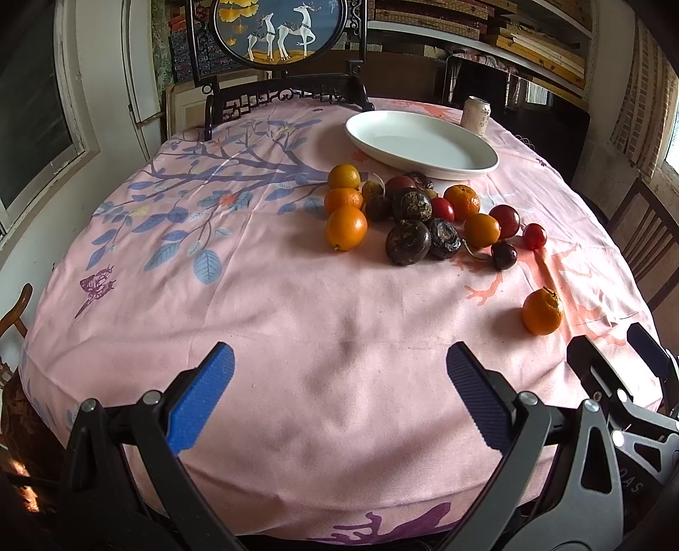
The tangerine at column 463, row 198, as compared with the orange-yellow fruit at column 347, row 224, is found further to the right in the image.
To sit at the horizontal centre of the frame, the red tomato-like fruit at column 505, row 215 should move left.
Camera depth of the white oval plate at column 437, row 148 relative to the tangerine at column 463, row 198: farther.
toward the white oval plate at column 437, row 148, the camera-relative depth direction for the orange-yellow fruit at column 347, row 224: farther
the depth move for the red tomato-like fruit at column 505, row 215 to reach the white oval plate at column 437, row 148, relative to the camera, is farther
